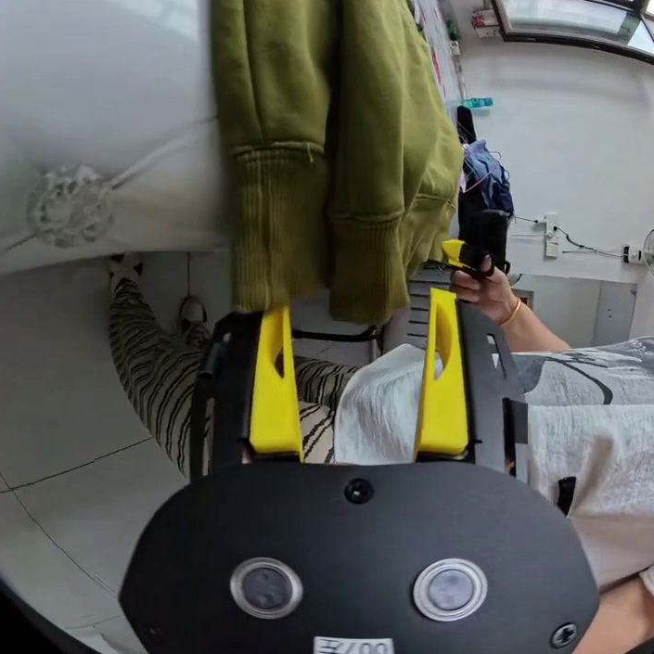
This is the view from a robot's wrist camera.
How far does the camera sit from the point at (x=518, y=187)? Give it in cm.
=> It's 137.7 centimetres away.
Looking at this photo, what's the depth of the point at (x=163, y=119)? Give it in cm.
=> About 6.8 centimetres from the camera.
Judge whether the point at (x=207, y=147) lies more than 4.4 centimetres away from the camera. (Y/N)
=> Y
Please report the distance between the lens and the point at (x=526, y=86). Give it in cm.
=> It's 102.7 centimetres away.
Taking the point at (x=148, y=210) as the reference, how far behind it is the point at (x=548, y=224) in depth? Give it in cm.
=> Just about 123.0 centimetres.
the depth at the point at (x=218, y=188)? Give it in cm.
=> Estimated at 10.6 centimetres.
